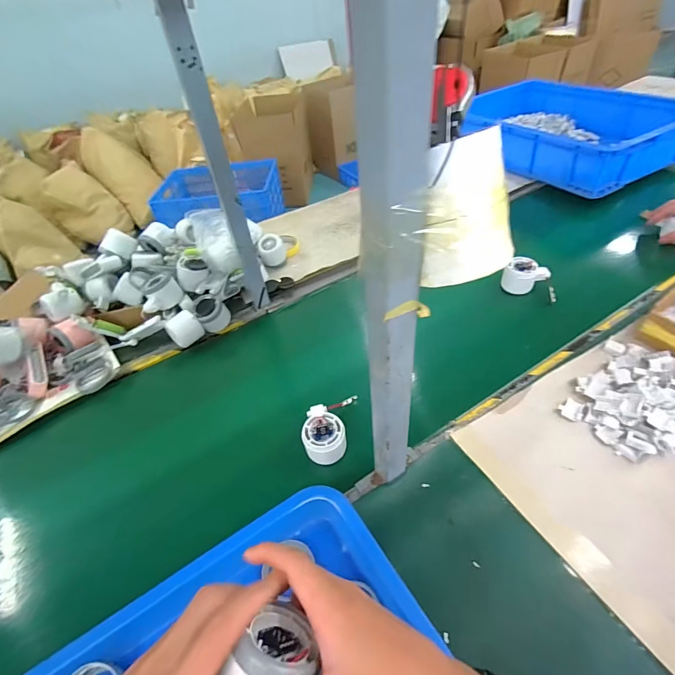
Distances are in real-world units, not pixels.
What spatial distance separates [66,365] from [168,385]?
171 millimetres

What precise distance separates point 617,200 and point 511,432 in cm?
89.5

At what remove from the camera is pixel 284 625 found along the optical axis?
0.799 feet

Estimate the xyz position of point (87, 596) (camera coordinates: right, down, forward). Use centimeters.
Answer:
(-49.6, 51.2, 74.4)

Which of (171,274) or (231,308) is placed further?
(231,308)

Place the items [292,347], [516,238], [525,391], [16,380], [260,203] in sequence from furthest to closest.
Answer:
[260,203]
[516,238]
[292,347]
[16,380]
[525,391]

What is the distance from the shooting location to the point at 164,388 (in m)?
0.733

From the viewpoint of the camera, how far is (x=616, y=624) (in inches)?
14.78

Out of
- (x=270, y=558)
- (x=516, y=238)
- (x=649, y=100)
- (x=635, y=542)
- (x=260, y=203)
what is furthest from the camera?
(x=260, y=203)

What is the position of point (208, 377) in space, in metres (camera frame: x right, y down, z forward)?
(-0.265, 0.083, 0.771)

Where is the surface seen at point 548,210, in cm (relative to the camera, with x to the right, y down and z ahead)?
(57.0, -34.3, 101.5)

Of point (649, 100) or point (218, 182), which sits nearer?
point (218, 182)

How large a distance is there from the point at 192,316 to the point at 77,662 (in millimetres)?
481

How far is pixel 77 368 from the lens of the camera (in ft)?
2.234

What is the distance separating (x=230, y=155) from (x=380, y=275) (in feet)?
8.943

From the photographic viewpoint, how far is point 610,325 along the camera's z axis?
64.8cm

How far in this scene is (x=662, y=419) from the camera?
1.591 ft

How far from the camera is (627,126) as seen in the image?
1174 mm

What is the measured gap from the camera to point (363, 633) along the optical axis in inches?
8.62

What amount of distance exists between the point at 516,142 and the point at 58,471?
1.306m

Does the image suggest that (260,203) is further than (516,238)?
Yes

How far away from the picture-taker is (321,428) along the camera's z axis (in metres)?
0.518

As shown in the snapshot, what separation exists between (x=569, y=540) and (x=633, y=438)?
0.548ft
